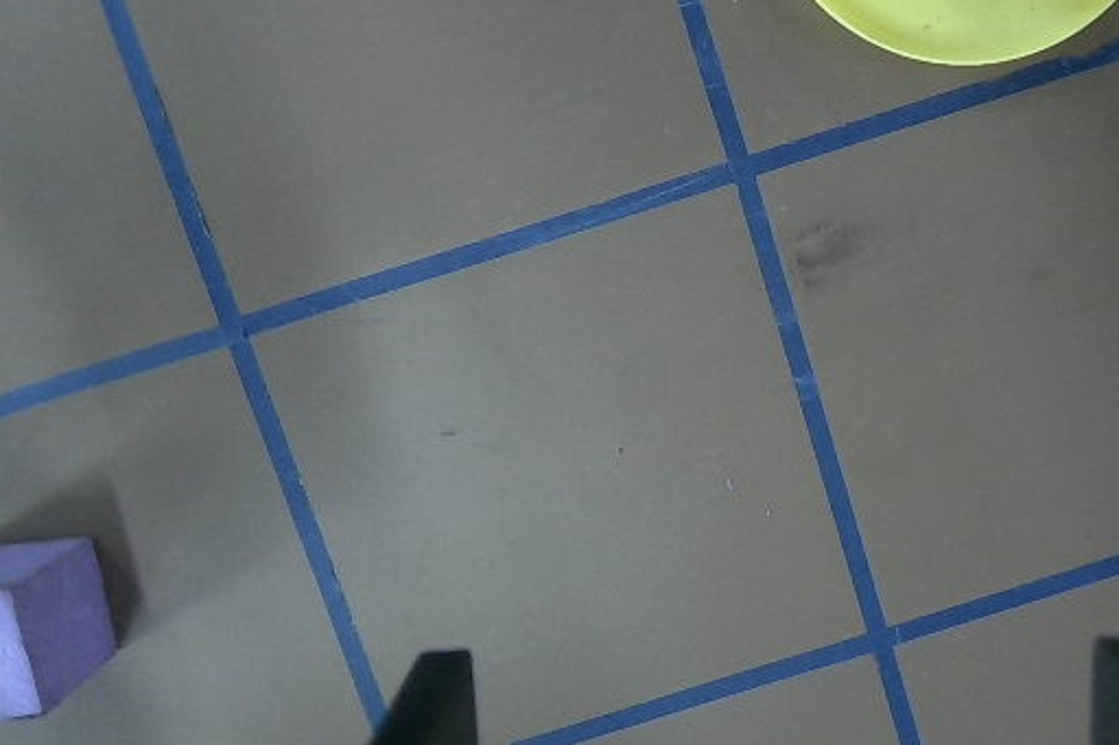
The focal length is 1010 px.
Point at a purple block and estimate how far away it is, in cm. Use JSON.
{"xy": [51, 601], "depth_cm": 43.7}
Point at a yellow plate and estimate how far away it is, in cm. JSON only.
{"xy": [1004, 1], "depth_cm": 45.0}
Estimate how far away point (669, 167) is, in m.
0.46
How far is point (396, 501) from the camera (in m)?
0.47
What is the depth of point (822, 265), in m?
0.47
